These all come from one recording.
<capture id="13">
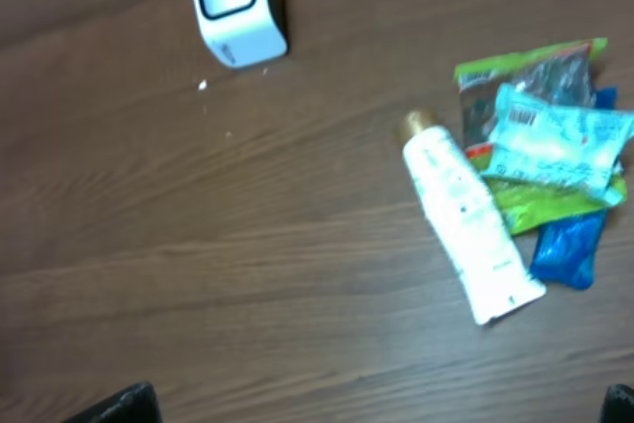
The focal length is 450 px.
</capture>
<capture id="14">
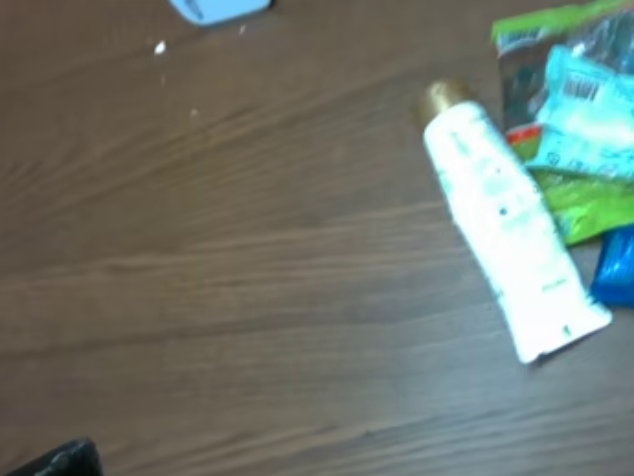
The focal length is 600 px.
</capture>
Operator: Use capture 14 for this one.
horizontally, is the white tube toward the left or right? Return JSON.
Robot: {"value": "right"}
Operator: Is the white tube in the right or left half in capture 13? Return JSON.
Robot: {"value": "right"}
